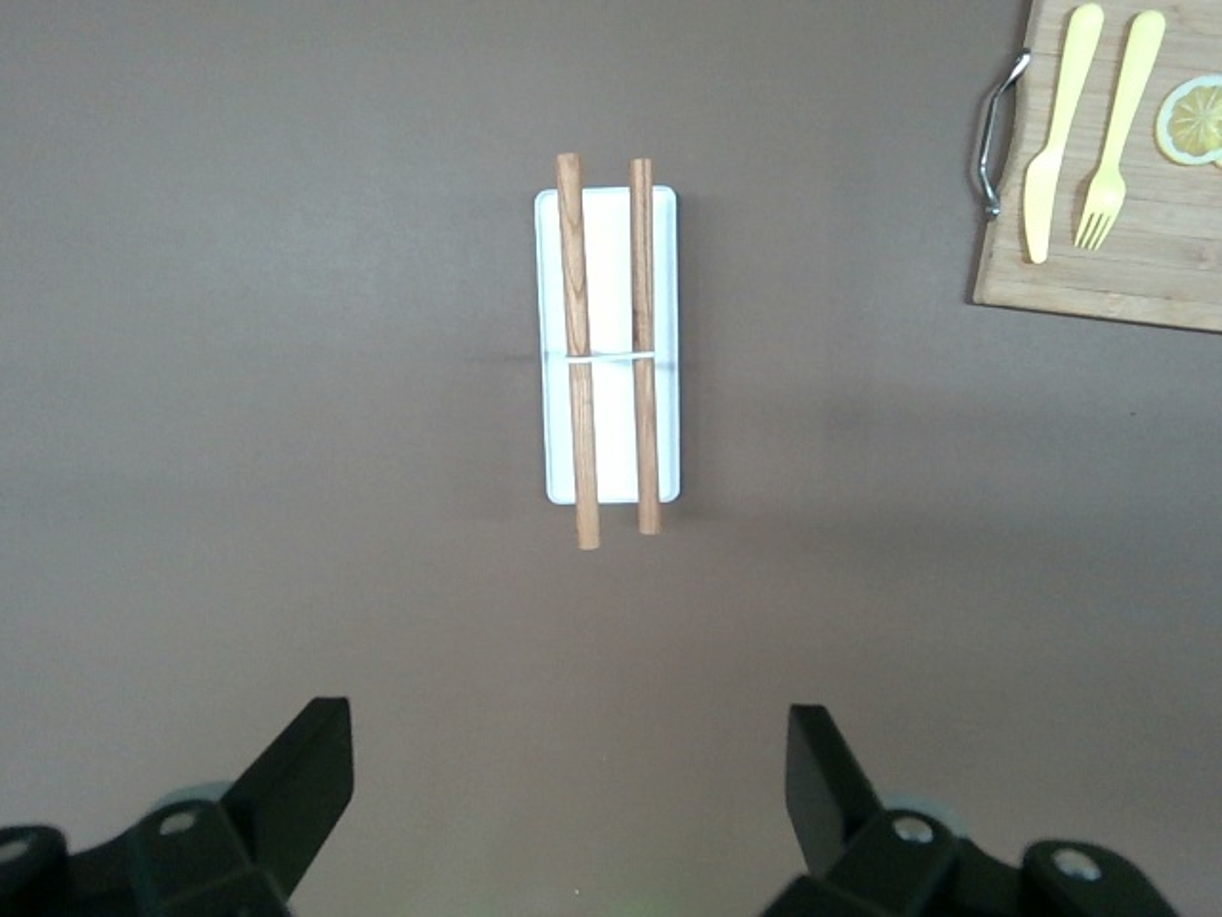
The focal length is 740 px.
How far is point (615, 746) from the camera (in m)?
0.644
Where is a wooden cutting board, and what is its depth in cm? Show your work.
Location: (1156, 272)
Edge pixels: (1097, 52), (1097, 316)
Size in pixels = 316 − 52 = 264 px
Physical size ≈ 18.3 cm
Depth = focal length × physical size ÷ size in pixels = 740 × 18.3 ÷ 264 = 51.3 cm
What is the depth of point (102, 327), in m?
0.582
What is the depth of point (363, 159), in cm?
55.5
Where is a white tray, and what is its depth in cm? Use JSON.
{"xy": [608, 262], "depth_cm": 55.5}
